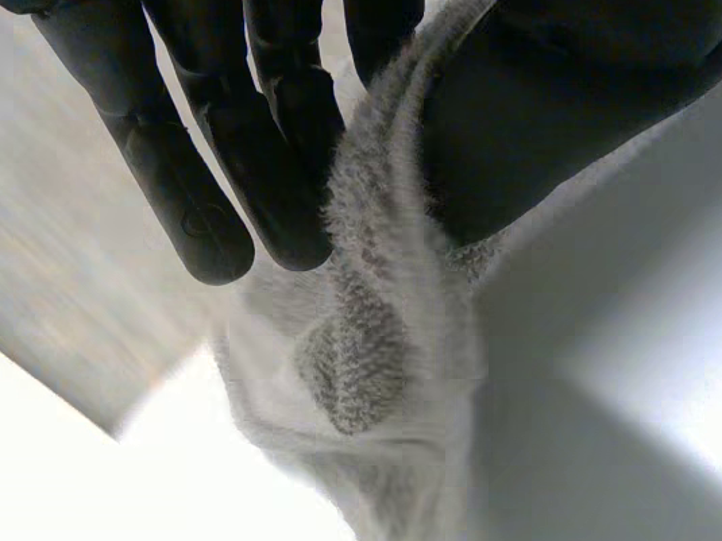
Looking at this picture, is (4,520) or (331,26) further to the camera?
(331,26)

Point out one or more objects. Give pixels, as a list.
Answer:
- towel (371, 351)
- worktop (656, 391)

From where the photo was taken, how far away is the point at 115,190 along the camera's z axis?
0.571 m

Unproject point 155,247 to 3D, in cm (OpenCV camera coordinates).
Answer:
(-23.1, -2.6, 59.5)

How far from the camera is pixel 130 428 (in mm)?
620

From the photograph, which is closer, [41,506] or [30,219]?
[41,506]

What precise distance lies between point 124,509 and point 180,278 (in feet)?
0.830

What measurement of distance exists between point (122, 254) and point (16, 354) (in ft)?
0.532

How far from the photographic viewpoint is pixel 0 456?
1.530ft

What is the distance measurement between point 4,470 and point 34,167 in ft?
0.976

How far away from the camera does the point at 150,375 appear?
0.627 m

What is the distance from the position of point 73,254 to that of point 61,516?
0.266m

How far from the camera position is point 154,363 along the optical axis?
625mm

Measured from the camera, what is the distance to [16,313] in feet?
1.890

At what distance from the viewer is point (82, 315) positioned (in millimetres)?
593

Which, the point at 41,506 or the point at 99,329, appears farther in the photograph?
the point at 99,329

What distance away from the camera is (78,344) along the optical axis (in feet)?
1.967

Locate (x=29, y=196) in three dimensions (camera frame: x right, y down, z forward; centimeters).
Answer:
(-34.9, -7.8, 55.2)
